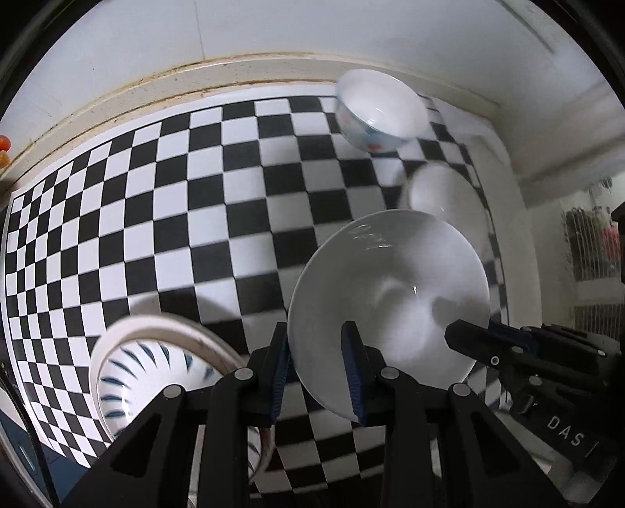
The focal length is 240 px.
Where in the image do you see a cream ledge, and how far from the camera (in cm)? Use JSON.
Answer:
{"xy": [176, 82], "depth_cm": 19.7}

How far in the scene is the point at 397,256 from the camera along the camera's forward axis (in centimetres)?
13.7

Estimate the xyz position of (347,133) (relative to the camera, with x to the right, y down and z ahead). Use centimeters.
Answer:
(3.6, -14.1, 22.5)

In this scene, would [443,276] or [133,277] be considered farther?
[133,277]

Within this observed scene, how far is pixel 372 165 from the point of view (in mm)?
245

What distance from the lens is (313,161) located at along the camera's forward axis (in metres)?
0.234

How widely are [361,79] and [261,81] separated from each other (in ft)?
0.415

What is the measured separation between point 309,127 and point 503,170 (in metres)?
0.339

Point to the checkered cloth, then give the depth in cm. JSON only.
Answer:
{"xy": [156, 195], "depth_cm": 20.2}

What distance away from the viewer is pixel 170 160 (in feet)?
0.683

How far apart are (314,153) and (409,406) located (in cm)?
24.1

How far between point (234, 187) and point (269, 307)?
12.1 cm

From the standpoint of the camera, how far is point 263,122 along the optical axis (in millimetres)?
230

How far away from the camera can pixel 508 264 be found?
26.8 cm

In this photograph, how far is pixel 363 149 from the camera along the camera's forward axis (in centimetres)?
24.1

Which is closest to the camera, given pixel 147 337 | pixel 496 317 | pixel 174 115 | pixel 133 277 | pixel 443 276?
pixel 443 276

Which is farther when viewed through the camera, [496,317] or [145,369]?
[496,317]

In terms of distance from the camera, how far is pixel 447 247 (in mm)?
120

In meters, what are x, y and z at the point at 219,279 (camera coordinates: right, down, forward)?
(-0.085, 0.012, 0.205)
